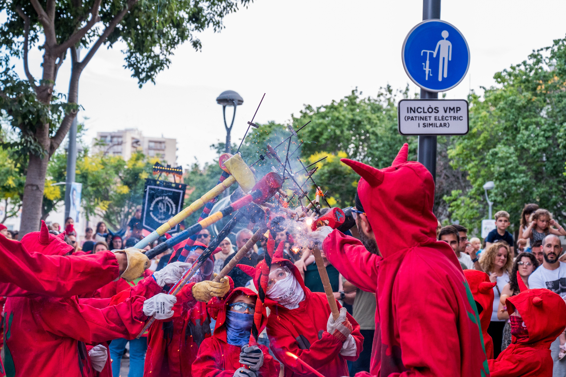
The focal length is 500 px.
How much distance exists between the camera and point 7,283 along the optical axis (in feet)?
9.39

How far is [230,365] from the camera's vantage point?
3.82m

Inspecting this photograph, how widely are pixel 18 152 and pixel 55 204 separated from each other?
17.9 metres

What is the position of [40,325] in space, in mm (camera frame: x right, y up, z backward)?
(-1425, -806, -2961)

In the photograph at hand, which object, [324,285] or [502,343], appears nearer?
[324,285]

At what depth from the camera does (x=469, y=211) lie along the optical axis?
24812mm

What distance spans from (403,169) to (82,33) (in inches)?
365

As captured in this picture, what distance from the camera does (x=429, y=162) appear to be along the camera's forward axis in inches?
173

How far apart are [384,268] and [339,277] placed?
143 inches

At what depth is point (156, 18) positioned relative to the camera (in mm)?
9969

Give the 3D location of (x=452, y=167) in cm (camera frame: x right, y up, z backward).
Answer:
(902, 114, -2681)

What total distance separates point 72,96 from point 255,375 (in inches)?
336

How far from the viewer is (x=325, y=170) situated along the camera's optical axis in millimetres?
17172

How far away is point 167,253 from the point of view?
540cm

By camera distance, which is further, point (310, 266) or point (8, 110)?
point (8, 110)

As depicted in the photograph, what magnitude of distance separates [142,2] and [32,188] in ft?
13.8

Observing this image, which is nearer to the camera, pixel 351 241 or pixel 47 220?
pixel 351 241

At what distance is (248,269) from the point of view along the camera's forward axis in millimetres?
4219

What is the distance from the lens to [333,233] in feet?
10.3

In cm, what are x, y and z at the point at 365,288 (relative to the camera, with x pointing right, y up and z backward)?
(47, -57, -287)

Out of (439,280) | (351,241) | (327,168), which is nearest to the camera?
(439,280)

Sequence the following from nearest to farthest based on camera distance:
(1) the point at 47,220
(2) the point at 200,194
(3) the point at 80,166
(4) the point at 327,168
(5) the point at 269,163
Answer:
1. (5) the point at 269,163
2. (2) the point at 200,194
3. (4) the point at 327,168
4. (3) the point at 80,166
5. (1) the point at 47,220

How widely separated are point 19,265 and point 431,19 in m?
3.59
